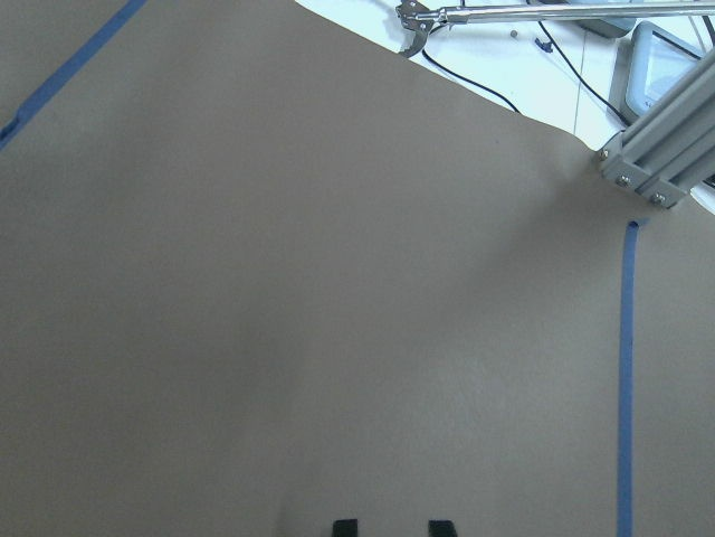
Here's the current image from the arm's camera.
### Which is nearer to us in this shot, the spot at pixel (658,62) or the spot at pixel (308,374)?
The closer one is the spot at pixel (308,374).

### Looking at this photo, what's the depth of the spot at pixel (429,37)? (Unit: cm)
Roughly 60.9 cm.

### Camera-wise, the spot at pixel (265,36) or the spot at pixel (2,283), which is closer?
Looks like the spot at pixel (2,283).

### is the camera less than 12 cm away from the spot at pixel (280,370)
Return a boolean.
False

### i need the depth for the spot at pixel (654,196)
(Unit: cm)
The spot at pixel (654,196) sits about 41.1 cm away.

